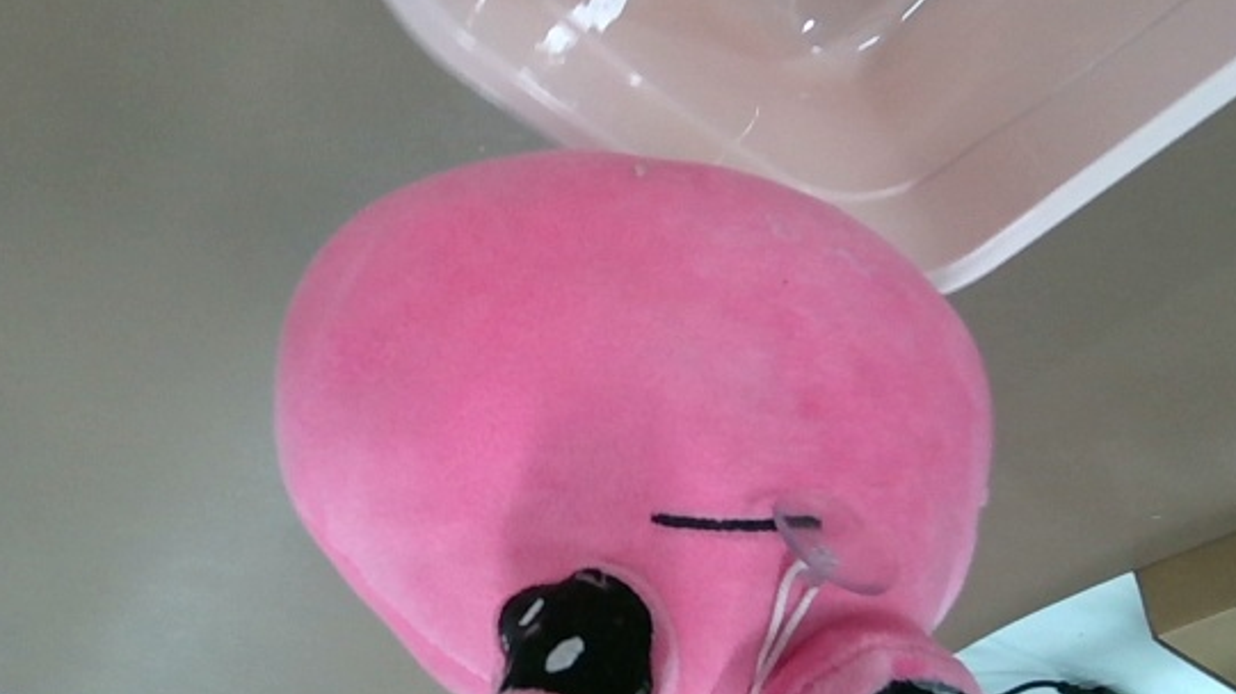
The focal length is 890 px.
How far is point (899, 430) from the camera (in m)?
0.175
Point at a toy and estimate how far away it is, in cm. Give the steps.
Pixel: (633, 428)
Edge pixels: (361, 594), (983, 494)
Size in the image = sqrt((983 - 361)^2 + (594 - 494)^2) = 630 px
Physical size: about 13.7 cm
Depth = focal length * physical size / size in the image = 890 * 13.7 / 630 = 19.4 cm
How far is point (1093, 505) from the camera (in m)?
0.609
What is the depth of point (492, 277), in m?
0.175
